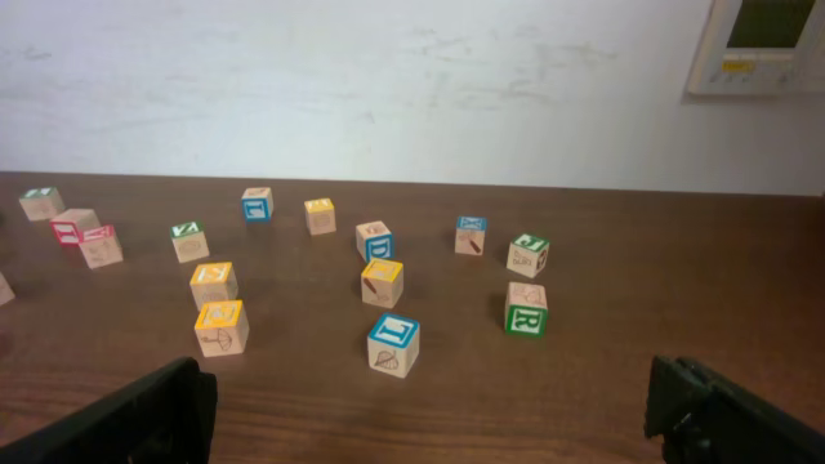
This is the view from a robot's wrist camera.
If the wooden cube at (222,328) stays put and the green-faced cube at (529,246) is nudged sideways toward it, is the green-faced cube at (529,246) nudged right or left?
A: left B: right
A
To crop the wooden cube at (222,328) out of this picture while leaving the green-faced cube at (529,246) in, which edge, right or left, should the crop come from?
A: right B: left
B
